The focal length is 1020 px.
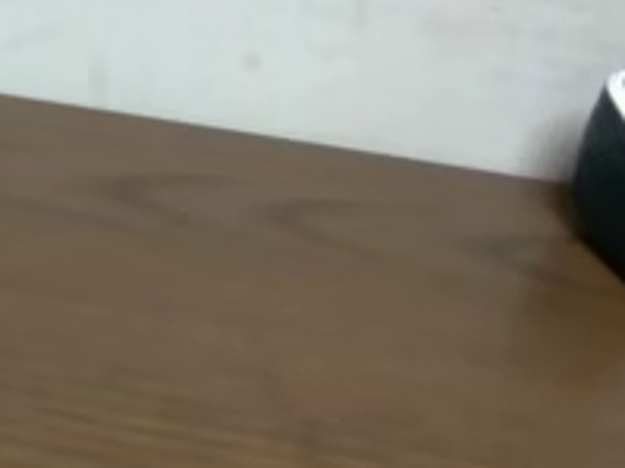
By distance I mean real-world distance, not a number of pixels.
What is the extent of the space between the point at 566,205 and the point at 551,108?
2.25 inches

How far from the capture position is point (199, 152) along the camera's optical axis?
1.874 ft

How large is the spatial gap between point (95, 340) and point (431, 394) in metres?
0.137

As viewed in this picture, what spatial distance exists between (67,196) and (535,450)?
24.9 centimetres

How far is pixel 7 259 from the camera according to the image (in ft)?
1.435

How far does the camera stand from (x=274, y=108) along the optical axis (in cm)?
60.1

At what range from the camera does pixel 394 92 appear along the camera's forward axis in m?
0.601

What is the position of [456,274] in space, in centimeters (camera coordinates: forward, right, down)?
(51.0, 6.9, 2.0)

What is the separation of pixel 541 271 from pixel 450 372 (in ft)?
0.395

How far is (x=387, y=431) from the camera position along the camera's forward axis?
0.391 meters

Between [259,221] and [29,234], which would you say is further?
[259,221]

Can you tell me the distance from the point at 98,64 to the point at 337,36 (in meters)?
0.136

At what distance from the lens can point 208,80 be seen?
1.931 ft

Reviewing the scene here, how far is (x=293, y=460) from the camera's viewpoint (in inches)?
14.39

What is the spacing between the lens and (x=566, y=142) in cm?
62.5

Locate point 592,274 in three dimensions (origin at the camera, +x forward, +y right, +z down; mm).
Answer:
(541, 141, 21)

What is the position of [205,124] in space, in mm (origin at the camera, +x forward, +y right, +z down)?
(602, -65, -64)

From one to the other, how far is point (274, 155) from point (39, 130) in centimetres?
13.3

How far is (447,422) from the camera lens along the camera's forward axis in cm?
40.3
